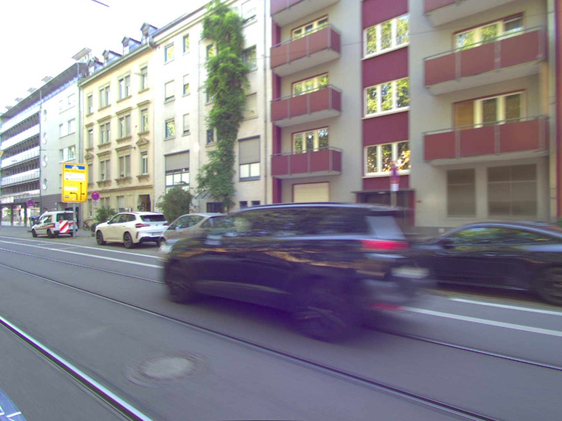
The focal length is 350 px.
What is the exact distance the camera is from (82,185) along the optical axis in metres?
22.5

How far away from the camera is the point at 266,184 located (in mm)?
19537

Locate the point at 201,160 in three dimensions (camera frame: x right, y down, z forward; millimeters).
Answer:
(-5313, -3252, 23076)

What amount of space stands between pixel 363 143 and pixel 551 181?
7.20 metres

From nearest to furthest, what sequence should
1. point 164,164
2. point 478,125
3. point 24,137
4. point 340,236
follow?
point 340,236, point 478,125, point 164,164, point 24,137

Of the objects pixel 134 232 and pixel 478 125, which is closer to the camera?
pixel 478 125

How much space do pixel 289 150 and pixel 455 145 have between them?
27.9 feet

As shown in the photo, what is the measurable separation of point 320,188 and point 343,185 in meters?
1.38

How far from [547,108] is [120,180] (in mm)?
29053

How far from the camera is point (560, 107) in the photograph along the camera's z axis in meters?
11.8

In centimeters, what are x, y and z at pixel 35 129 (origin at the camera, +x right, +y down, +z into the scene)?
(-3180, -1025, 4385)

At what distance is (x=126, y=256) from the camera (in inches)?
496

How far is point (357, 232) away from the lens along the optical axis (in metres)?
4.08

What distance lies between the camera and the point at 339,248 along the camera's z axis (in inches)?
160

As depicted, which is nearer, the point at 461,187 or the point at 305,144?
the point at 461,187

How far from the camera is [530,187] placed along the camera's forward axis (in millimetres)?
12664

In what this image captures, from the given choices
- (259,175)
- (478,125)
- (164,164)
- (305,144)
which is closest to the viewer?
(478,125)

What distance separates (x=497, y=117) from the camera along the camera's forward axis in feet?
44.6

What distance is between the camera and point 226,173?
67.5 ft

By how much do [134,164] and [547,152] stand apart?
87.8 feet

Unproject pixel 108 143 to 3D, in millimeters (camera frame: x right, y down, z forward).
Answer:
(-15757, -5970, 31157)

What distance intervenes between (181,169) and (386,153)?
1398 centimetres

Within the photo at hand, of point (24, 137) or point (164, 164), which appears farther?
point (24, 137)
